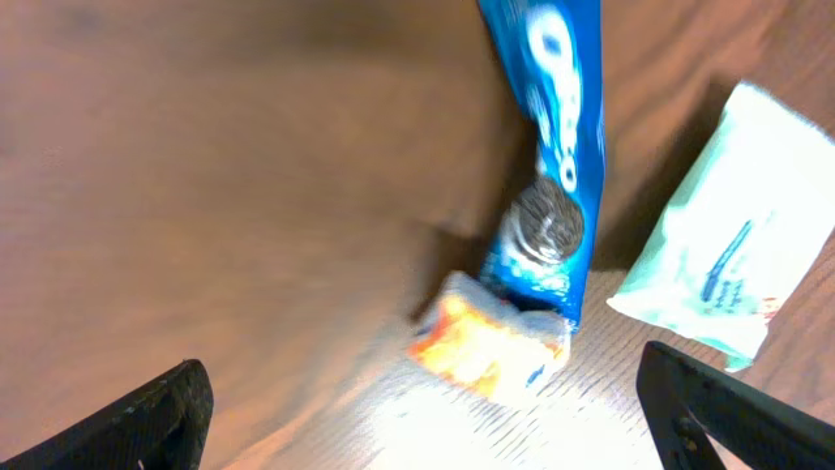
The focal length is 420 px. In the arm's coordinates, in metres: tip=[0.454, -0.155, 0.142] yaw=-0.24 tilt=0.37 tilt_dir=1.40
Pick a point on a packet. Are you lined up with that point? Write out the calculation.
Packet: at (740, 234)
Spot straight below the gripper: (422, 276)
Error right in the image ≈ 0.164 m
Error up in the image ≈ 0.029 m
Image right, in the arm's axes = (cos(yaw), sin(yaw)) = (cos(-0.24), sin(-0.24)) = (0.971, -0.238)
Image up, in the arm's axes = (-sin(yaw), cos(yaw)) = (0.238, 0.971)
Move = error right × image right + error up × image up = 0.164 × (0.971, -0.238) + 0.029 × (0.238, 0.971) = (0.166, -0.011) m
Target = tip + move = (0.454, -0.155) + (0.166, -0.011) = (0.620, -0.166) m
Length of the move = √(0.166² + (-0.011)²) = 0.166 m
Lined up (within 0.02 m)? 0.166 ≥ 0.02, so no
